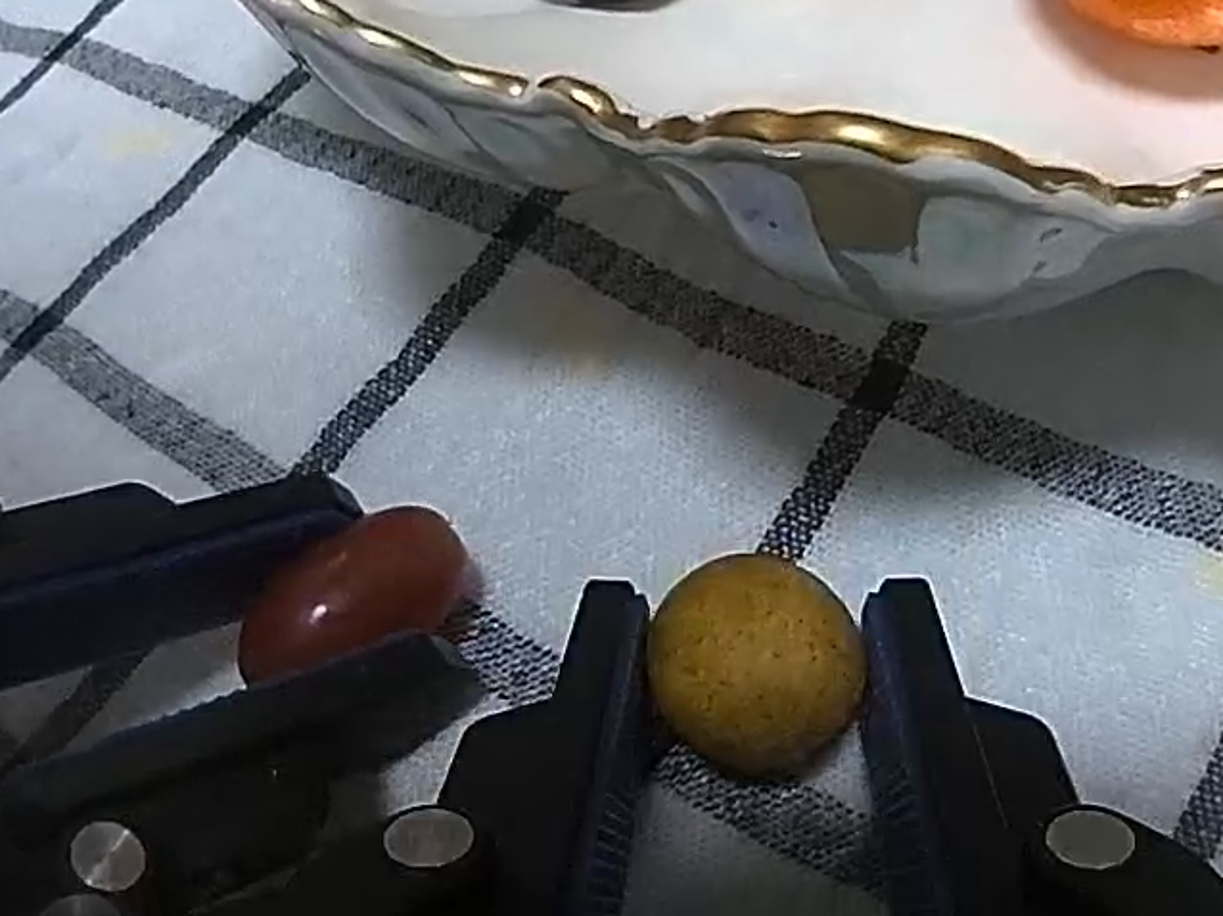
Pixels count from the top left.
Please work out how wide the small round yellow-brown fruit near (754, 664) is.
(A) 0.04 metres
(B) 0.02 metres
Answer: B
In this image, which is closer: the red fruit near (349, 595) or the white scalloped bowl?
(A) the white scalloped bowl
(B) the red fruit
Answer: A
